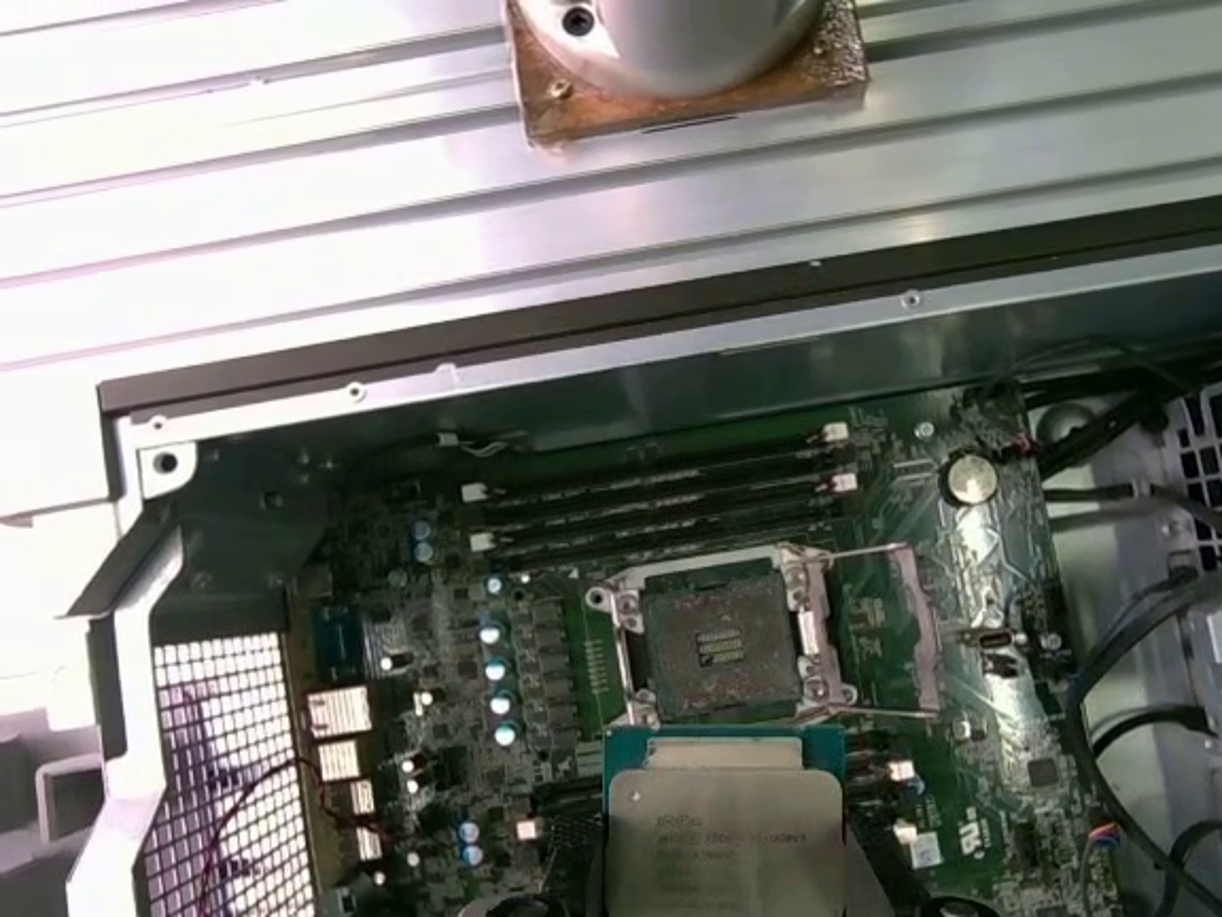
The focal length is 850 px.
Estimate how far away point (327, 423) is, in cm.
21.3
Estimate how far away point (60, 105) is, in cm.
38.7
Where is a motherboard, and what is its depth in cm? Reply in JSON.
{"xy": [841, 563], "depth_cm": 34.8}
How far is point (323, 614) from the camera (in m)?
0.344
